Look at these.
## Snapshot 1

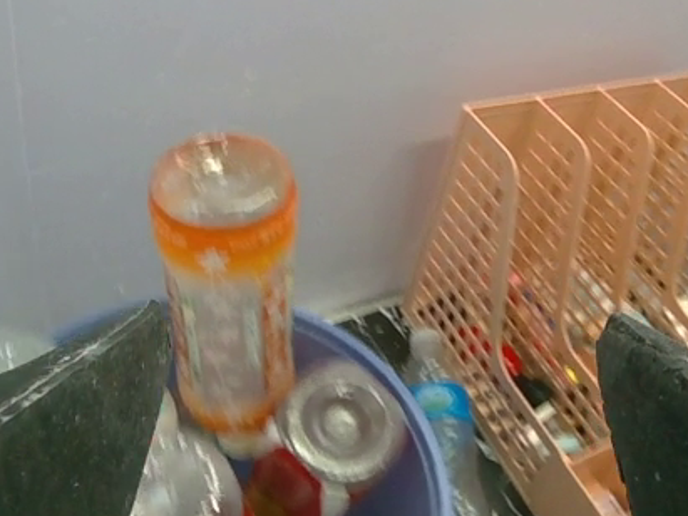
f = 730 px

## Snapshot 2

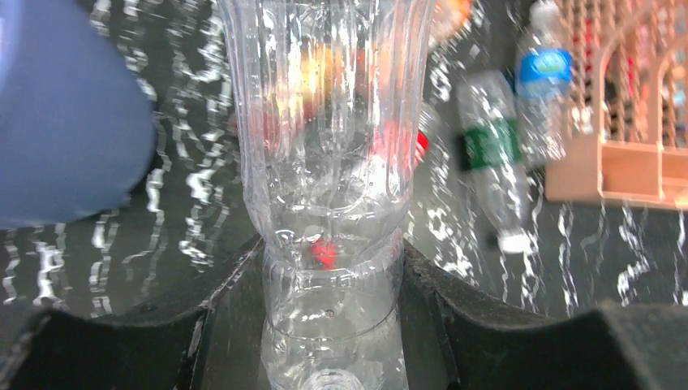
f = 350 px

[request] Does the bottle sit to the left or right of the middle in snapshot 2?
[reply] right
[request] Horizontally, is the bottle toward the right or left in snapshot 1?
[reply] left
